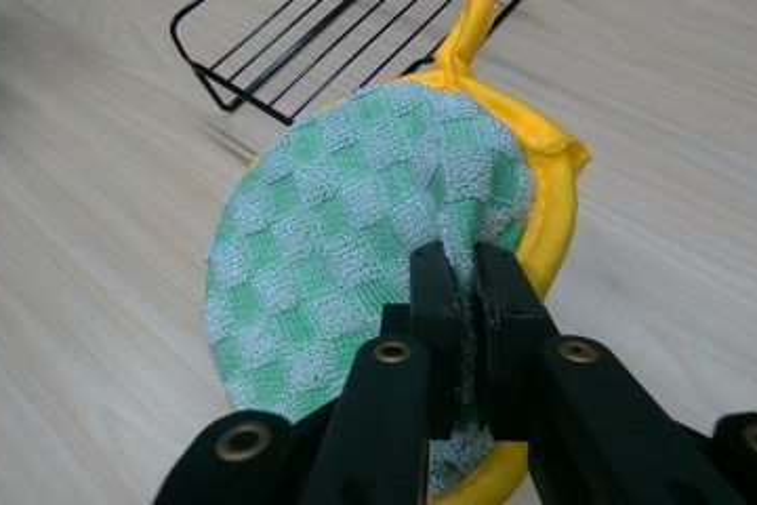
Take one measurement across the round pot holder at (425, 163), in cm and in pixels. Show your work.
Physical size ≈ 12.3 cm
Edges: (206, 335), (547, 122)
Size in pixels = sqrt((547 - 206)^2 + (335 - 122)^2) = 402 px
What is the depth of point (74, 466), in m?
0.22
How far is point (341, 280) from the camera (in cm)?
12.3
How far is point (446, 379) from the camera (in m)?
0.08
